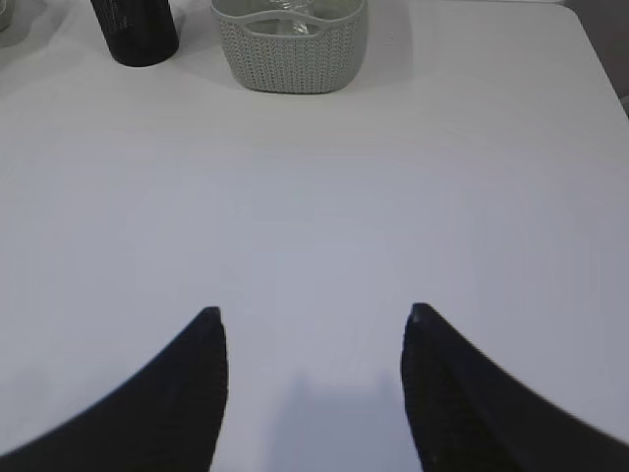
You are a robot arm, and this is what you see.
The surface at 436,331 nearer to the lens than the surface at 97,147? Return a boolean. true
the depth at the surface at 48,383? 333 mm
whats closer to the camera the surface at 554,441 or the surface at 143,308 the surface at 554,441
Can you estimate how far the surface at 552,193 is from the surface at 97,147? 428 mm
